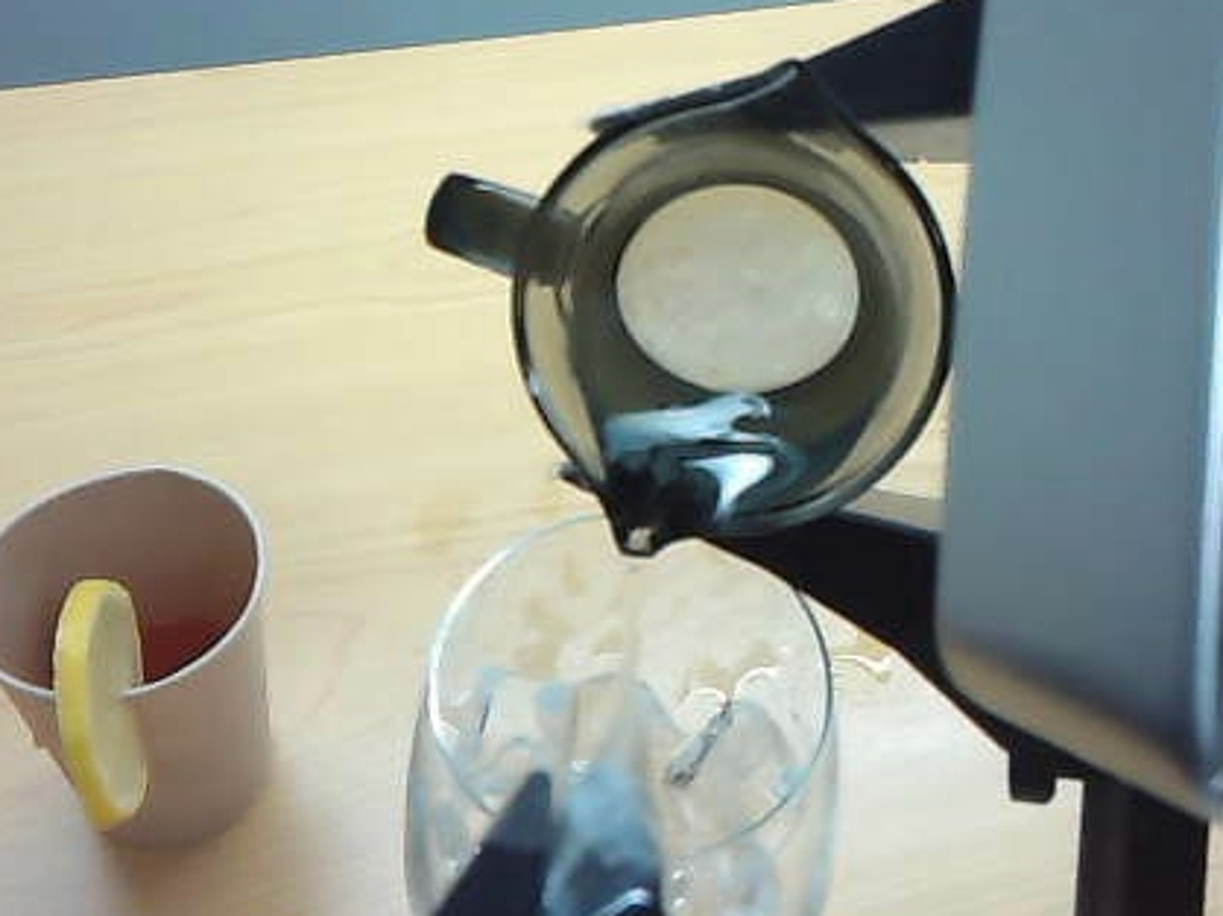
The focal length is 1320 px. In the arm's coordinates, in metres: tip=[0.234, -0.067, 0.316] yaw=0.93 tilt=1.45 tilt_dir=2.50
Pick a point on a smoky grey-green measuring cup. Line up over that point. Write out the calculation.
Smoky grey-green measuring cup: pixel (744, 326)
Going straight down, the gripper lands: below the image
Gap right in the image ≈ 0.016 m
Gap up in the image ≈ 0.101 m
Image right, in the arm's axes = (cos(yaw), sin(yaw)) = (cos(0.93), sin(0.93)) = (0.598, 0.802)
Image up, in the arm's axes = (-sin(yaw), cos(yaw)) = (-0.802, 0.598)
Move = gap right × image right + gap up × image up = 0.016 × (0.598, 0.802) + 0.101 × (-0.802, 0.598) = (-0.071, 0.073) m
Target = tip + move = (0.234, -0.067) + (-0.071, 0.073) = (0.163, 0.006) m
Distance to move = √((-0.071)² + 0.073²) = 0.102 m
Already lined up (within 0.02 m)? 0.102 ≥ 0.02, so no
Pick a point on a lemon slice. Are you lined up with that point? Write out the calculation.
Lemon slice: pixel (98, 709)
Going straight down, the gripper lands: below the image
Gap right in the image ≈ -0.125 m
Gap up in the image ≈ 0.134 m
Image right, in the arm's axes = (cos(yaw), sin(yaw)) = (cos(0.93), sin(0.93)) = (0.598, 0.802)
Image up, in the arm's axes = (-sin(yaw), cos(yaw)) = (-0.802, 0.598)
Move = gap right × image right + gap up × image up = -0.125 × (0.598, 0.802) + 0.134 × (-0.802, 0.598) = (-0.182, -0.020) m
Target = tip + move = (0.234, -0.067) + (-0.182, -0.020) = (0.052, -0.087) m
Distance to move = √((-0.182)² + (-0.020)²) = 0.183 m
Lined up (within 0.02 m)? 0.183 ≥ 0.02, so no
